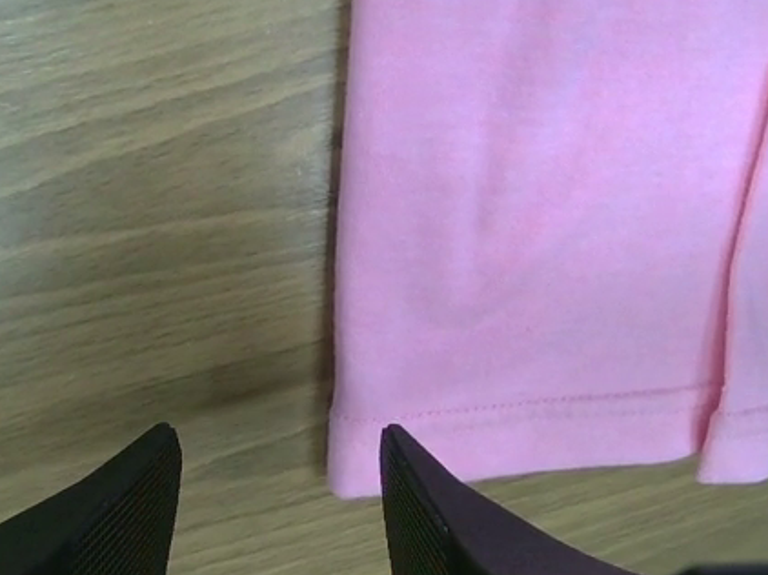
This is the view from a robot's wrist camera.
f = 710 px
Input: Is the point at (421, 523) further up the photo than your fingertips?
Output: No
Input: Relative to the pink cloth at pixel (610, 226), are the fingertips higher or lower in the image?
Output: Lower
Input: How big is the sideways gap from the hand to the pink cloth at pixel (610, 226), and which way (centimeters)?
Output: Right: 7.9cm
